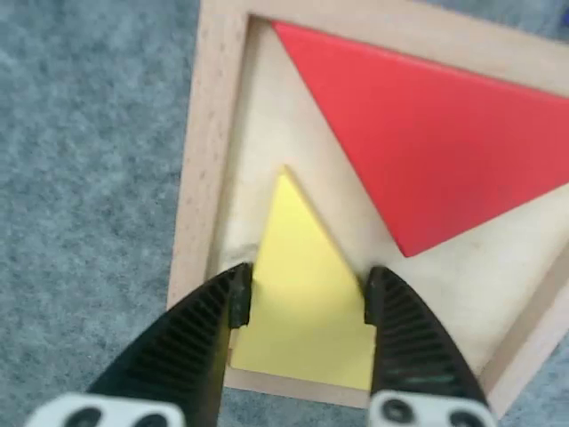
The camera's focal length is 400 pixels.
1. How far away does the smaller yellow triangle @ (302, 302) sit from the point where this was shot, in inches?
5.0 in.
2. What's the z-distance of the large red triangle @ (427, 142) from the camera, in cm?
9.8 cm.
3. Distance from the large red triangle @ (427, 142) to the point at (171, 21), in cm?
6.5 cm.
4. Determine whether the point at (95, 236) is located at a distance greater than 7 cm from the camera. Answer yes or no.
Yes.
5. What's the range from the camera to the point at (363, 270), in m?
0.124 m.
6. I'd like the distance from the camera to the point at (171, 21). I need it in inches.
3.5 in.
